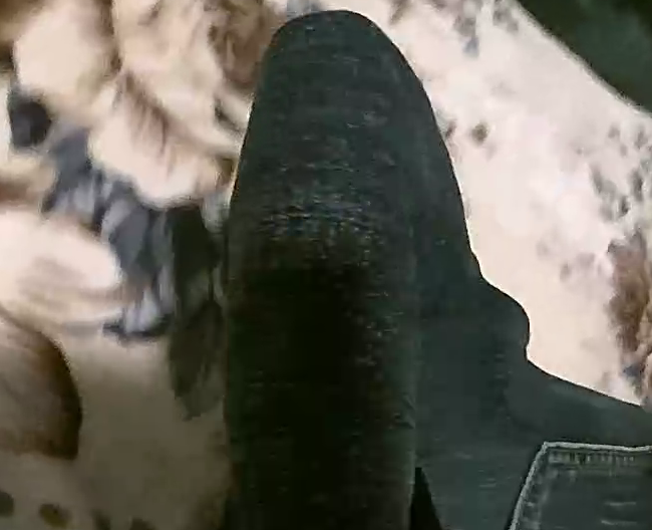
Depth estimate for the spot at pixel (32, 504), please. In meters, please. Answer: 0.194 m
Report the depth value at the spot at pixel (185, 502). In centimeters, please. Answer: 22.6 cm
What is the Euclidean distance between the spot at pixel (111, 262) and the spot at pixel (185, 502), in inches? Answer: 4.1 in
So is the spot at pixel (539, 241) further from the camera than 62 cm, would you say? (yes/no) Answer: no
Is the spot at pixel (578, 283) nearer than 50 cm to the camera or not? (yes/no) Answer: yes
